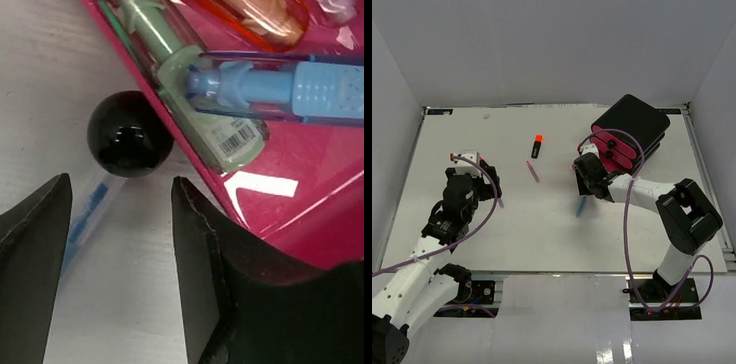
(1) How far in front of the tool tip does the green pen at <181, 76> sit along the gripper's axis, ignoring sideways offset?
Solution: 0.031 meters.
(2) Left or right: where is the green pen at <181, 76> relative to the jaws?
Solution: Right.
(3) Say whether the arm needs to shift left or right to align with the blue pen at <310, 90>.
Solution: Right.
